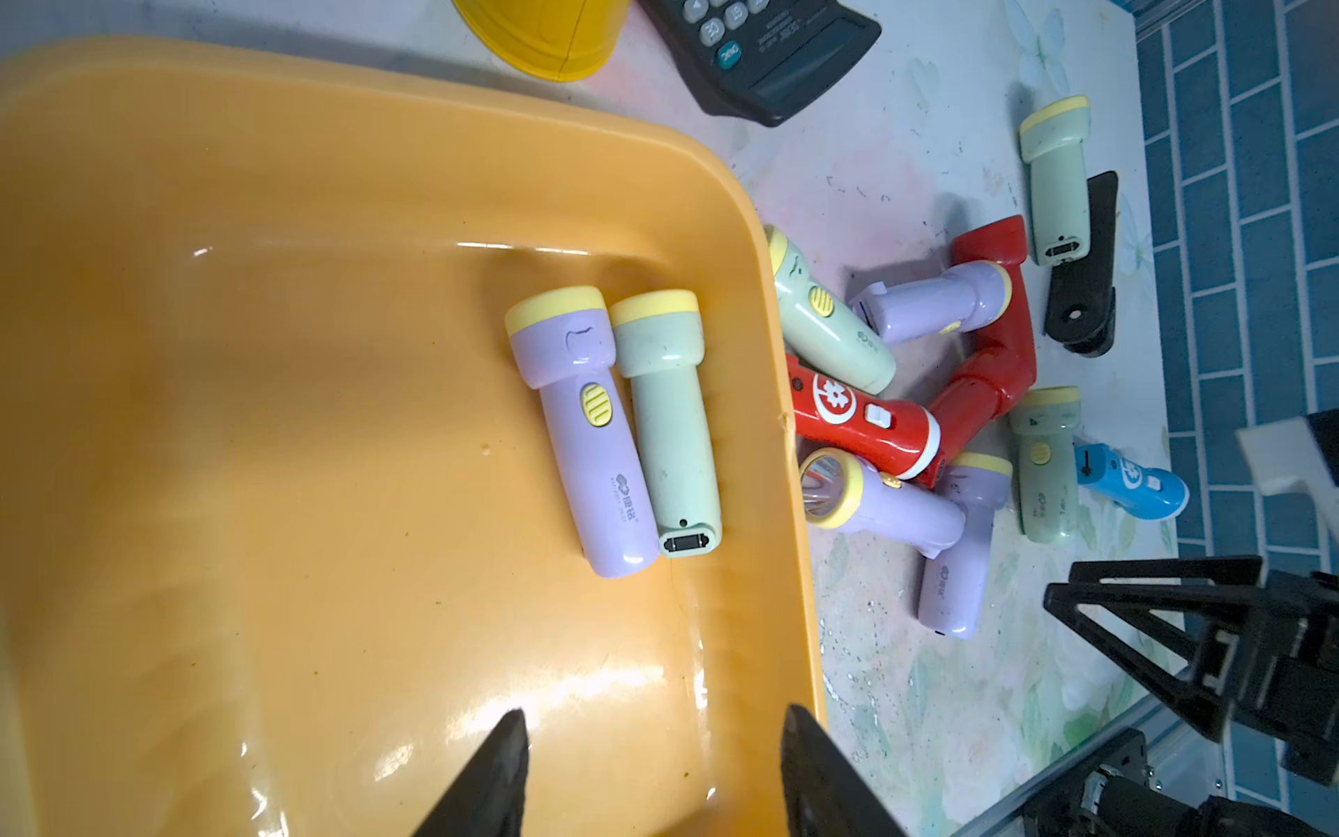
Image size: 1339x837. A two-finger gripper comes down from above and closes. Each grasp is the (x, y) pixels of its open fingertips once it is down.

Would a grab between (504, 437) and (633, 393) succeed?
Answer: Yes

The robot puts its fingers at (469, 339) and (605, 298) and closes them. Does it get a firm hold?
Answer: No

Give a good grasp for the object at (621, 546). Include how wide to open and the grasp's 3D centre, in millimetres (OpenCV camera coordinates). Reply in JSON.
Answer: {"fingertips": [[508, 494], [641, 400]], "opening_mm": 79, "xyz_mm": [-37, -1, 230]}

